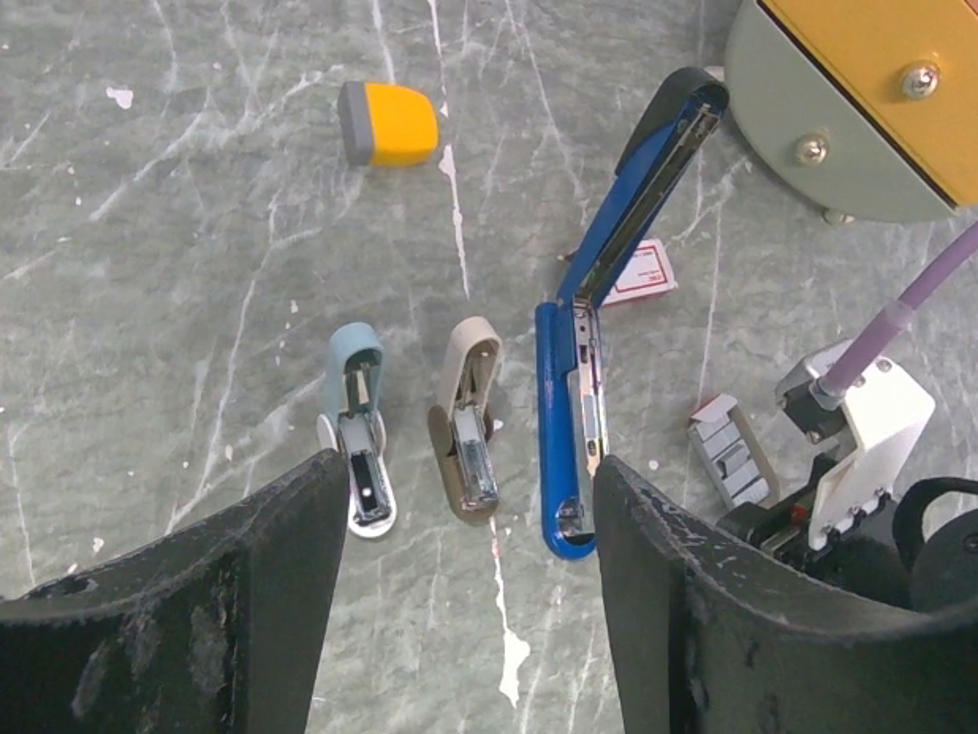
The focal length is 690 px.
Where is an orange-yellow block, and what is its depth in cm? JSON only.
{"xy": [390, 124], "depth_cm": 38.2}
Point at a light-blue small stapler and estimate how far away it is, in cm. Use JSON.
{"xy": [358, 427], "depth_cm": 33.9}
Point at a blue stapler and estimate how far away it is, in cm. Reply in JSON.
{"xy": [564, 427], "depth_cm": 39.8}
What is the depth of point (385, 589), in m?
0.35
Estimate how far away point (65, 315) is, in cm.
31.2
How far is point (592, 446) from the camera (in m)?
0.39
